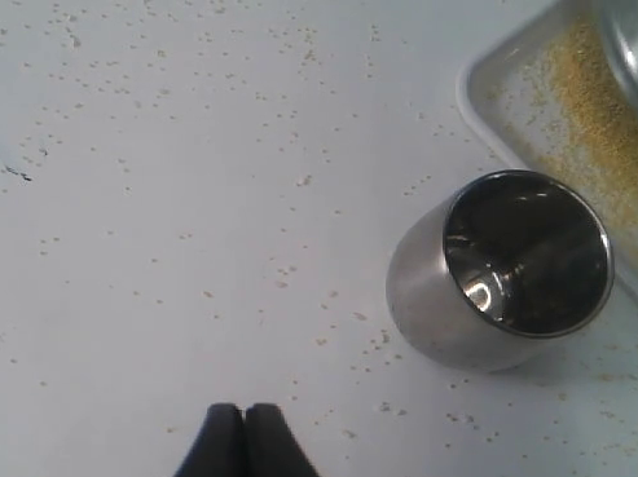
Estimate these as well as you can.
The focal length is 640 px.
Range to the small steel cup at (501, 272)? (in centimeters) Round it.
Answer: 31 cm
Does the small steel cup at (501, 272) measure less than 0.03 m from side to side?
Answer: no
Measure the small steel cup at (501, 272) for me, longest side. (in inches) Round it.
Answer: 4 in
